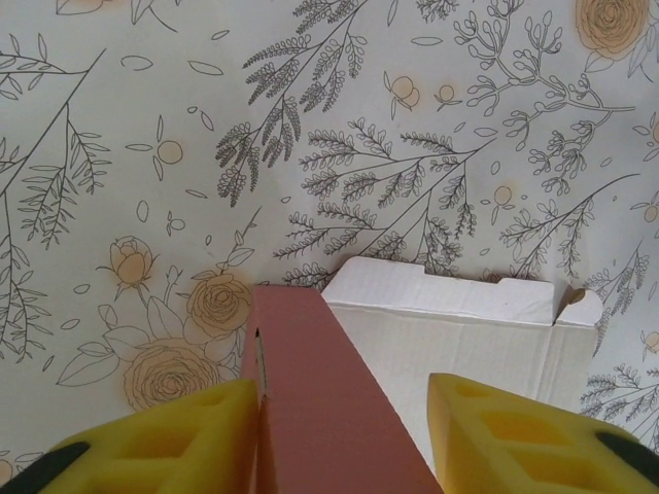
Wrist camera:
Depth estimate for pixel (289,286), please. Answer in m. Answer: 0.176m
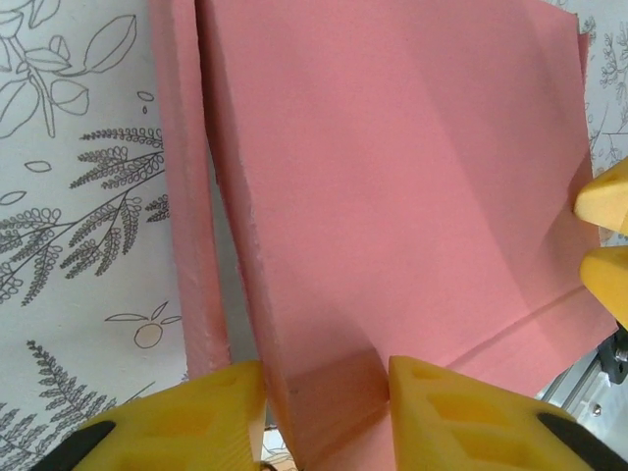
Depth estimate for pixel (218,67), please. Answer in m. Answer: 0.092m
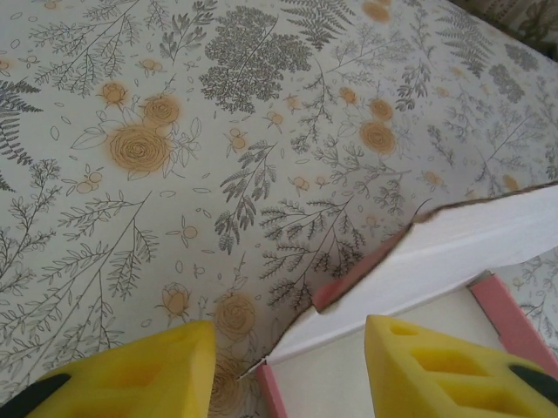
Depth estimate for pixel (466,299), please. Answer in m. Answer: 0.278m
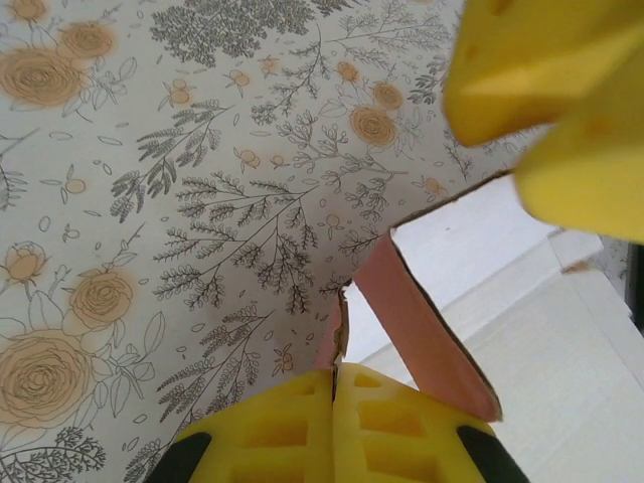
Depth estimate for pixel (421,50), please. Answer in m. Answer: 0.374m
